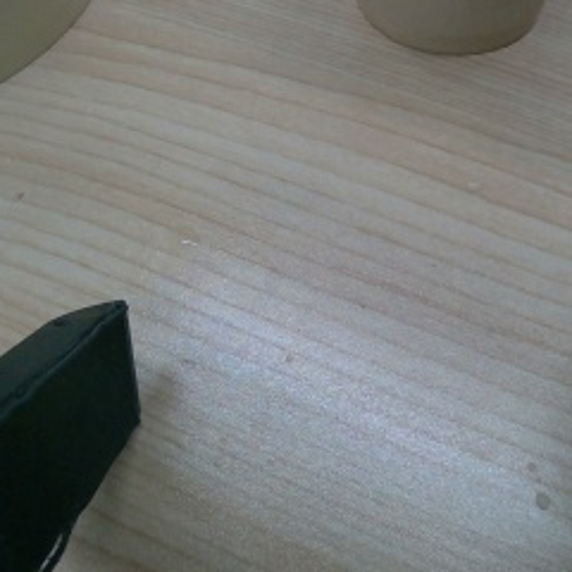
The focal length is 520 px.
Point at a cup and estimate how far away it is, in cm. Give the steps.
Location: (439, 27)
Edges: (377, 27), (530, 27)
Span in pixels = 530 - 377 = 153 px
Real span ≈ 4.1 cm
Depth = focal length * real span / span in pixels = 520 * 4.1 / 153 = 13.9 cm
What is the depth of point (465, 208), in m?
0.12
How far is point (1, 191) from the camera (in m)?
0.12
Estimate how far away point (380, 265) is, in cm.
11.1
